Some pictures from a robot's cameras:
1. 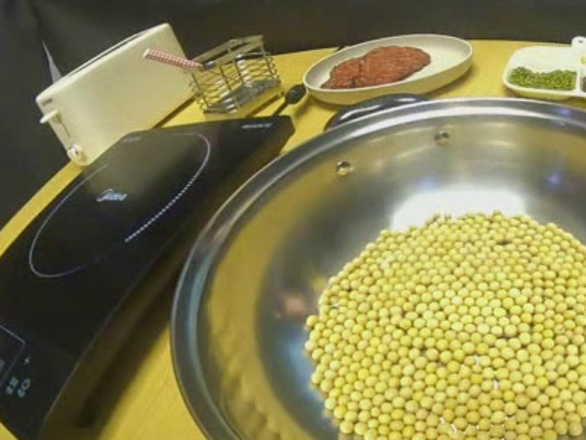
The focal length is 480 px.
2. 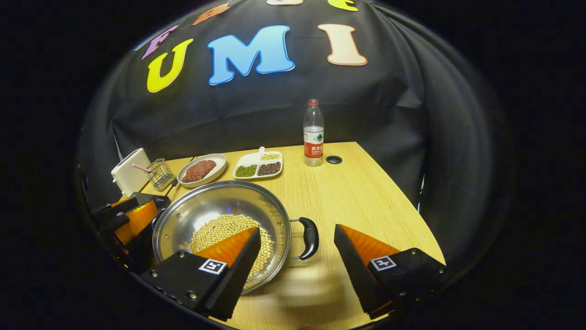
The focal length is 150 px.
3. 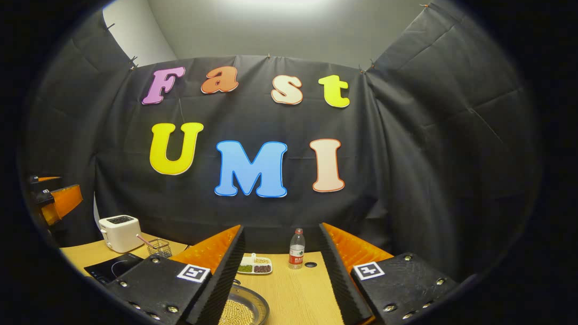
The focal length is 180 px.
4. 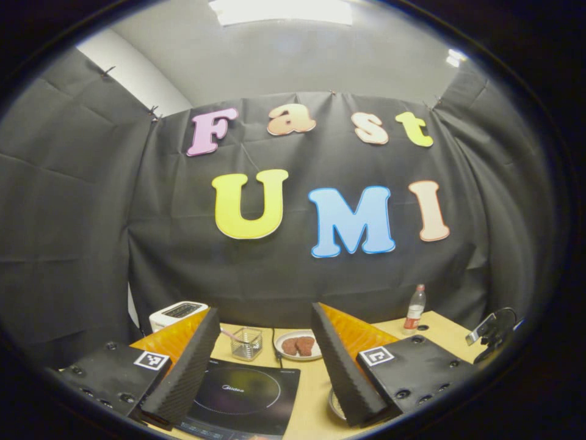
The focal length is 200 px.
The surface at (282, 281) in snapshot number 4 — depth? 80.3 centimeters
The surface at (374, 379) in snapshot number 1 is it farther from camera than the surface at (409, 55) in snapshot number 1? no
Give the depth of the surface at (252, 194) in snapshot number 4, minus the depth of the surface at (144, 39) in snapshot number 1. 25.3 centimeters
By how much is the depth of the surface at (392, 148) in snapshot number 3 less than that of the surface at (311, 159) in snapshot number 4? 16.6 centimeters
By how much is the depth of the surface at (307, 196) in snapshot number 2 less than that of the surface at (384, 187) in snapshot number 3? 42.7 centimeters
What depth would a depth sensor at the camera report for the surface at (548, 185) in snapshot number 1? 23.6 centimeters
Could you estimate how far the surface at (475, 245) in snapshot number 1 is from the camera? 24.2 centimeters
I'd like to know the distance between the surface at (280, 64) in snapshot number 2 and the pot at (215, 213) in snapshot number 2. 58.3 centimeters
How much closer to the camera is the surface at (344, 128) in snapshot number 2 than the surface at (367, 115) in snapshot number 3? 36.0 centimeters
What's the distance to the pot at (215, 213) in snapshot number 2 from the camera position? 27.6 centimeters
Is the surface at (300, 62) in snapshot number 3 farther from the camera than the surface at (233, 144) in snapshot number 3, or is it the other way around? the surface at (300, 62) in snapshot number 3
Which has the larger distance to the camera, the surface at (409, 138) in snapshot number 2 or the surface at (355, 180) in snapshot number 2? the surface at (409, 138) in snapshot number 2
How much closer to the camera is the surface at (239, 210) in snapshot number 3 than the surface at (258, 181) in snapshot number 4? 12.3 centimeters
